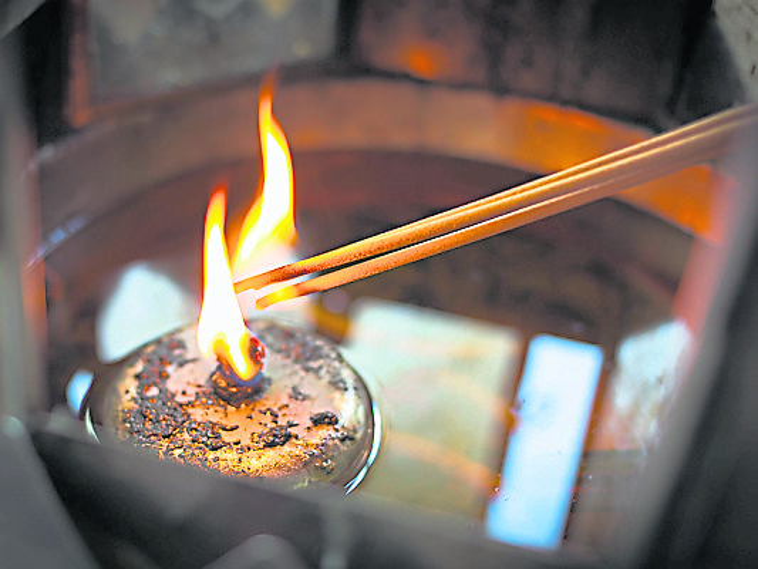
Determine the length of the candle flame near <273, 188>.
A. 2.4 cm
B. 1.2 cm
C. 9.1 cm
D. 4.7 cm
D. 4.7 cm
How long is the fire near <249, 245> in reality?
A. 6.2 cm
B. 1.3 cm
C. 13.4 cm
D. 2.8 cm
A. 6.2 cm
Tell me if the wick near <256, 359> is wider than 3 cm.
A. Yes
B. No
B. No
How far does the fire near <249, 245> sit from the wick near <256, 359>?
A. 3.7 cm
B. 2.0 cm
A. 3.7 cm
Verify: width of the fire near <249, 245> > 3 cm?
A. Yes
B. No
B. No
